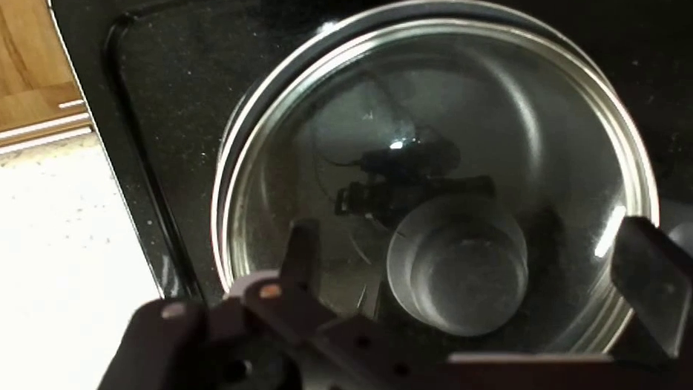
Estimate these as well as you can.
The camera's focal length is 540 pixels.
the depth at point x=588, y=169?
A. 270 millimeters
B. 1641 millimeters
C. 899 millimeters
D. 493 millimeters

A.

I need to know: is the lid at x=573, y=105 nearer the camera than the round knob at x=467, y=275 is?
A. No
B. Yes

A.

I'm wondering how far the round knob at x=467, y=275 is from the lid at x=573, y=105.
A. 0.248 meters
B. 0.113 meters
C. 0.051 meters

B.

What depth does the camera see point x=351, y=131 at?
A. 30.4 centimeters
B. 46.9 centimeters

A.

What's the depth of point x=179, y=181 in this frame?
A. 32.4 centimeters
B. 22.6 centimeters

A.

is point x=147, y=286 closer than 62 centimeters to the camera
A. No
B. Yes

B.

